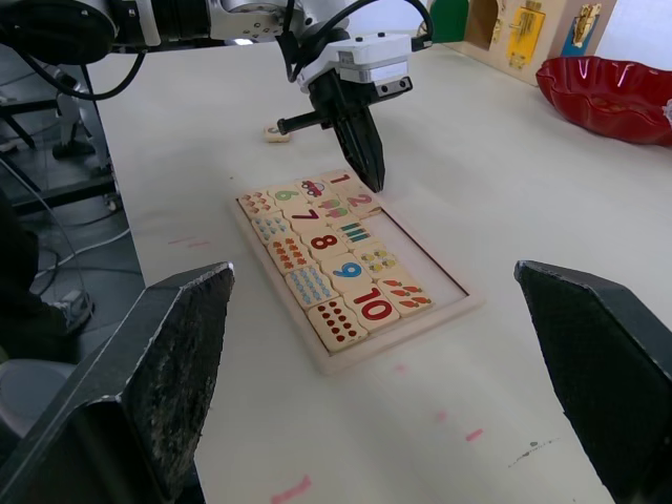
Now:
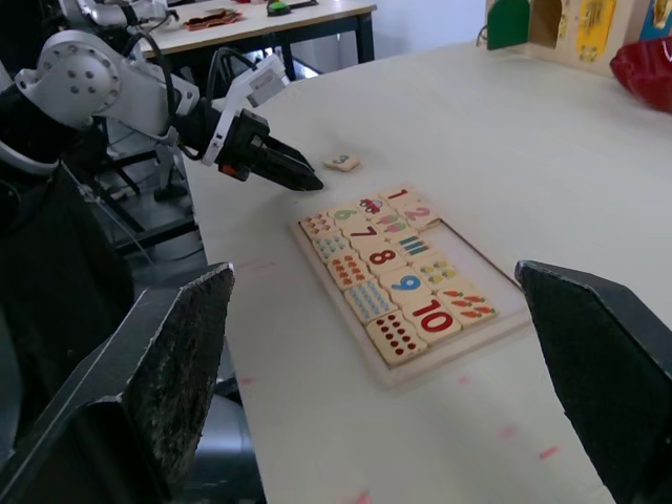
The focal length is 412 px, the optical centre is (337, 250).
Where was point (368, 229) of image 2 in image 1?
[309, 212]
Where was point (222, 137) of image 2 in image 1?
moved
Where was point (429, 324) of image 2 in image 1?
[370, 312]
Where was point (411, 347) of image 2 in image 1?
[351, 334]
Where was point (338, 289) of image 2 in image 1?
[279, 272]
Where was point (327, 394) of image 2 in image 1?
[267, 381]
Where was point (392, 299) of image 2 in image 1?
[333, 286]
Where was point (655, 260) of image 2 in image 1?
[567, 261]
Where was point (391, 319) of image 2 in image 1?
[332, 306]
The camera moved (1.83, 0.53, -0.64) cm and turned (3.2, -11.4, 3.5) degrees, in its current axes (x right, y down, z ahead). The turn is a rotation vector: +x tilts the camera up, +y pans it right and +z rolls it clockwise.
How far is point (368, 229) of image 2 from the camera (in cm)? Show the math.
In image 1: (309, 212)
Lens distortion: small
With the camera's turn undone = (309, 212) rotated by (-3.2, 11.4, -3.5) degrees = (390, 234)
Shift in x = 390 − 368 = 22 px
Pixels from centre = 390 − 337 = 53 px
Depth = (focal length × move right − pixels from centre × move ahead) ÷ shift = (412 × 1.83 − 53 × (-0.64)) ÷ 22 = (753.96 − (-33.92)) ÷ 22 = 787.88 ÷ 22 = 35.8 cm
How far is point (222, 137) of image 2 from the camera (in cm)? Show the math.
In image 1: it moved, so can't triangulate
Estimated depth ≈ 37.7 cm
